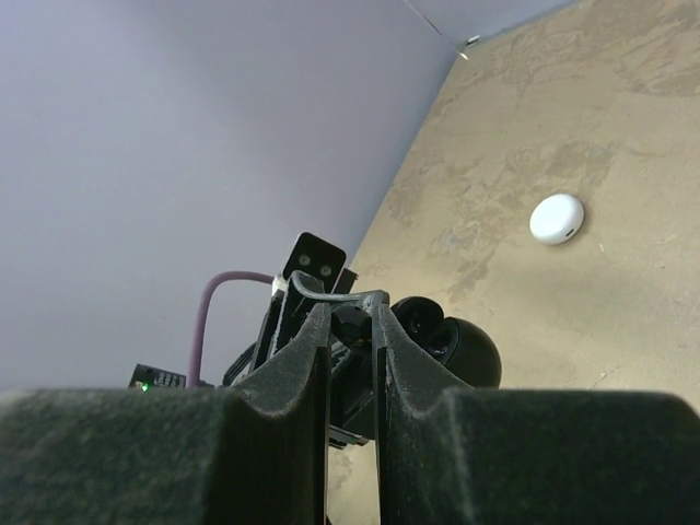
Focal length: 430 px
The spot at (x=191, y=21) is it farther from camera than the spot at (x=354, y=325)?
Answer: yes
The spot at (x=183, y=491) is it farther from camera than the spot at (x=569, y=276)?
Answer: no
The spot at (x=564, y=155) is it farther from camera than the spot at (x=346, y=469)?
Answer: no
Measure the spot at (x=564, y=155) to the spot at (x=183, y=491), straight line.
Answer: Close to 489 mm.
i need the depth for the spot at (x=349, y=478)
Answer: The camera is 499 mm from the spot at (x=349, y=478).
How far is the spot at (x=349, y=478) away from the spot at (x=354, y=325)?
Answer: Best guess: 389 mm.
